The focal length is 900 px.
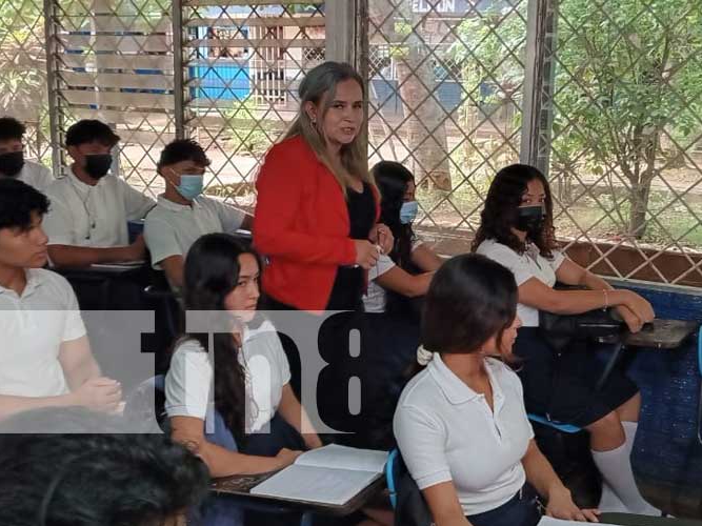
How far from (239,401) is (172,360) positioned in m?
0.17

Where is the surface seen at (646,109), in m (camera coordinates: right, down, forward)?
(1.05, -0.55, 3.22)

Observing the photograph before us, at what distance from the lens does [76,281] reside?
3183mm

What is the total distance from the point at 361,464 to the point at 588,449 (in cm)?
112

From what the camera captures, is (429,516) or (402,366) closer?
(429,516)

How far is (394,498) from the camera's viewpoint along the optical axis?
5.78 feet

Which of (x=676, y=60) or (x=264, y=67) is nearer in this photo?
(x=676, y=60)

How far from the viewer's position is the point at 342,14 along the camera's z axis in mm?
3574

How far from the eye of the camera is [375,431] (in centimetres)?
227

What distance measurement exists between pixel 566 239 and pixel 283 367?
1637mm

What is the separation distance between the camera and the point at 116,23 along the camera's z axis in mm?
4434

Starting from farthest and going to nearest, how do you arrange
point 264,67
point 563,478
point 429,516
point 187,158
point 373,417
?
point 264,67, point 187,158, point 563,478, point 373,417, point 429,516

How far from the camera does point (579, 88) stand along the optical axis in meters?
3.24

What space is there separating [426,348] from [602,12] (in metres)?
1.79

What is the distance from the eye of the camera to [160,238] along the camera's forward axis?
3213 millimetres

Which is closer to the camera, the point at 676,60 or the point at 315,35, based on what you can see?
the point at 676,60

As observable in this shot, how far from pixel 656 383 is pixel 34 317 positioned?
6.68 feet

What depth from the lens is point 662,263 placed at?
324 cm

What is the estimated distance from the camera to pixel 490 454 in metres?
1.77

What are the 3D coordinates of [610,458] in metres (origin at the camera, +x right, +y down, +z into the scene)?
(0.74, 0.56, 2.58)

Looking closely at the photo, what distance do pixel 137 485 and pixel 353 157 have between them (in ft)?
6.12

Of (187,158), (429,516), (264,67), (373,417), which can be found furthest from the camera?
(264,67)

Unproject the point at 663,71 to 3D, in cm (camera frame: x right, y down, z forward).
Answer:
(109, -67, 314)
